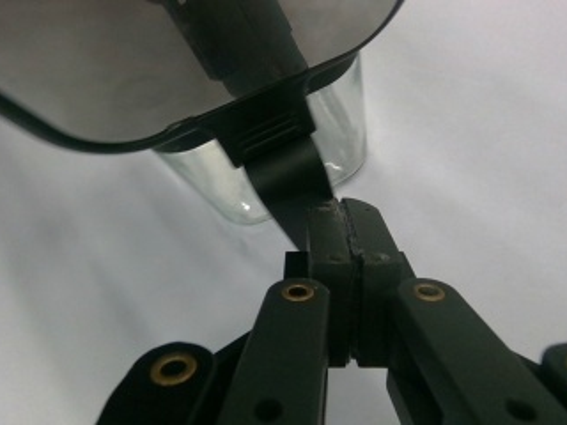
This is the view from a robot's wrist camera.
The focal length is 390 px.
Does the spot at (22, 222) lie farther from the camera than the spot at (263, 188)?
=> yes
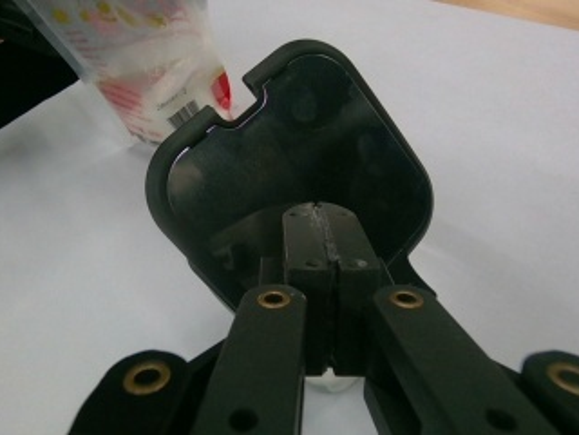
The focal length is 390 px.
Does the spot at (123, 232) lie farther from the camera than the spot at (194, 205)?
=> yes
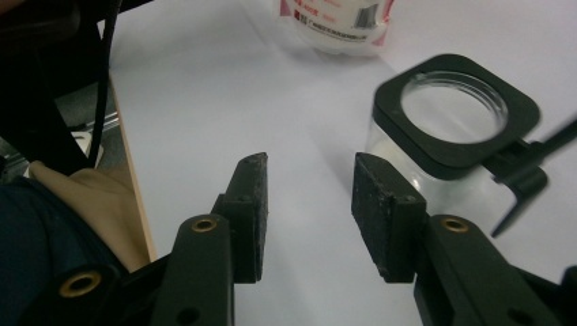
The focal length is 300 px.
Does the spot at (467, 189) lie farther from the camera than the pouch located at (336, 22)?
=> no
